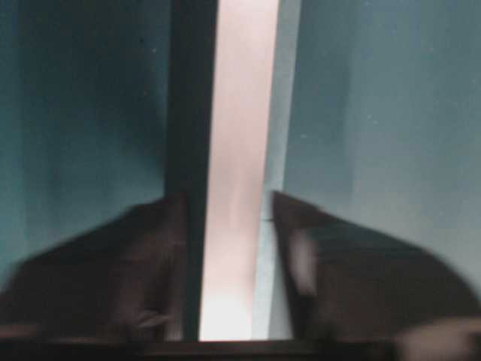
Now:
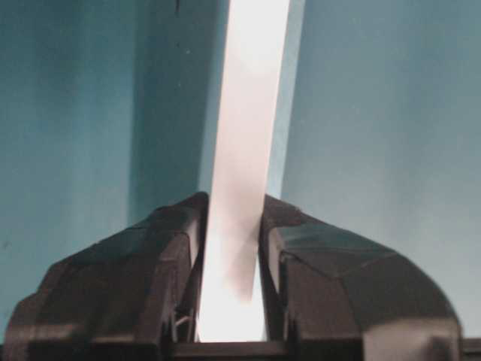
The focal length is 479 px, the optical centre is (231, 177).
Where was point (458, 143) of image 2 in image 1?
out of view
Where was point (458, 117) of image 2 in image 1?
out of view
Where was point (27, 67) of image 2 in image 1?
out of view
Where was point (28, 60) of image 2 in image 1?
out of view
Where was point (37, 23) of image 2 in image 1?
out of view
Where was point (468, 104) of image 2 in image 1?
out of view
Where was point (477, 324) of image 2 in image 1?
out of view
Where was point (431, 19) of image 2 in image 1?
out of view
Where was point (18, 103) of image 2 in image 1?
out of view
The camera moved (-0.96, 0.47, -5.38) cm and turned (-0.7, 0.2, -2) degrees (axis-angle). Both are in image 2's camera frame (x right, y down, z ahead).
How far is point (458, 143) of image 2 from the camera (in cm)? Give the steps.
In image 1: out of view, so can't triangulate
Estimated depth: about 21.1 cm
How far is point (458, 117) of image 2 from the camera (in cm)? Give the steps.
In image 1: out of view, so can't triangulate
Estimated depth: about 20.8 cm
